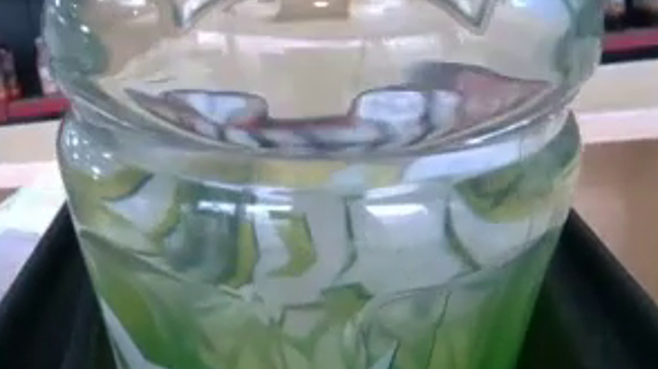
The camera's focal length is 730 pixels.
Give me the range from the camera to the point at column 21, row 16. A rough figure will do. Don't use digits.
Seven feet.
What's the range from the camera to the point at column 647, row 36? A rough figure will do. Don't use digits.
Six feet.
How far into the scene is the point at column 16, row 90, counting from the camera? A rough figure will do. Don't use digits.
Seven feet.
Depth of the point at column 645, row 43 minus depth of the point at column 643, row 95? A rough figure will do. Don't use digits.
Four feet.
